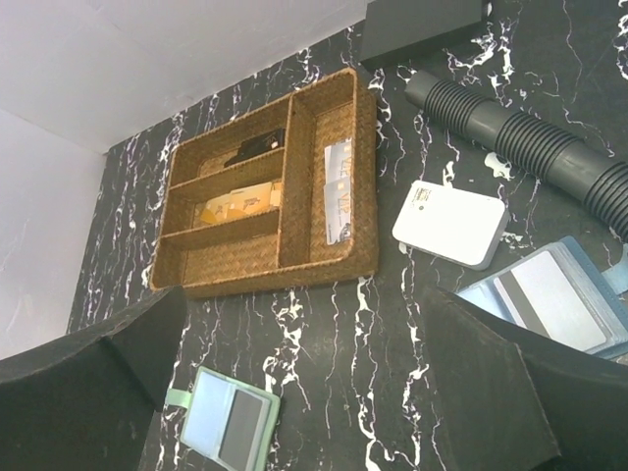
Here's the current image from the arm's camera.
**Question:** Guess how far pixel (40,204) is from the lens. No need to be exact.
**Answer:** 0.93 m

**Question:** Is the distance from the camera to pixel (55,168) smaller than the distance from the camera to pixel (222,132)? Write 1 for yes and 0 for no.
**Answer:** 0

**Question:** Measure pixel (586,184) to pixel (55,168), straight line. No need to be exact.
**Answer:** 1.03 m

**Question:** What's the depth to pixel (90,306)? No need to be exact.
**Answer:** 0.85 m

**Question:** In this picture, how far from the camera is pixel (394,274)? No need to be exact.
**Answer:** 0.47 m

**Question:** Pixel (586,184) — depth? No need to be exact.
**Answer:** 0.35 m

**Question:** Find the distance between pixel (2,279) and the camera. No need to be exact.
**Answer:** 0.85 m

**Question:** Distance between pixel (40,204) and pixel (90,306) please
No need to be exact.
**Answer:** 0.28 m

